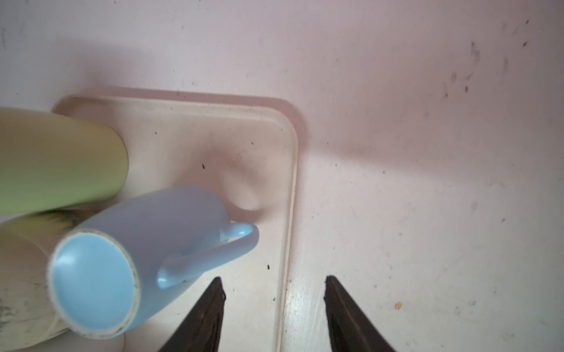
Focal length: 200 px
If the gripper's shell got scuffed by the green mug at (63, 157), which side, right or left in the camera's view, would the scuff least likely be on?
right
To get the blue mug at (126, 262) closer to the gripper, should someone slide it right or left in the camera image?
right
Relative to the blue mug at (126, 262), which way, right or left in the camera view, is the gripper's sideways misalignment?
right
